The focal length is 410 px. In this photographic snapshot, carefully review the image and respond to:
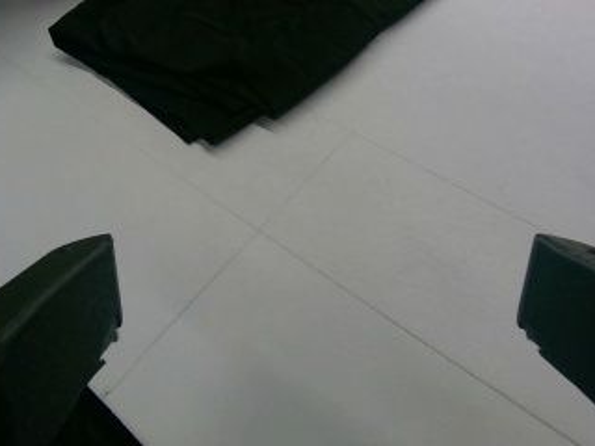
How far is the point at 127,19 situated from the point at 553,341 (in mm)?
333

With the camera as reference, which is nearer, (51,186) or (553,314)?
(553,314)

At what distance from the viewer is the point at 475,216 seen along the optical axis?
0.228 metres

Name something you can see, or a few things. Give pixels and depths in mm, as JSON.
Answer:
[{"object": "cloth", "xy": [231, 47], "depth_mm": 285}]

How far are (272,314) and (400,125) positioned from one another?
0.494 feet

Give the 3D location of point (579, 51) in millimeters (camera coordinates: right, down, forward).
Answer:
(210, -129, 309)

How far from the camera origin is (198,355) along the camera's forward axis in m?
0.184

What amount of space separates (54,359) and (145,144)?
21.1cm

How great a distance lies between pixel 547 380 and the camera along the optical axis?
182mm

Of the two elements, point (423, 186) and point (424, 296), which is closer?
point (424, 296)

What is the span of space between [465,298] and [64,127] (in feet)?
0.865

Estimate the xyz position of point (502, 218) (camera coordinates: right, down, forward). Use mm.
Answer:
(113, -3, 227)

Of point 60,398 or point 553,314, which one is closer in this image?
point 60,398

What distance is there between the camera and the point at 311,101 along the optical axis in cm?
27.5

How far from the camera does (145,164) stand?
0.244 metres

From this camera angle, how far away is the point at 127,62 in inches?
10.98

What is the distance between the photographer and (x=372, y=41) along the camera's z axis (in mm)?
313

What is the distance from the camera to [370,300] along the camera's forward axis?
0.658 feet
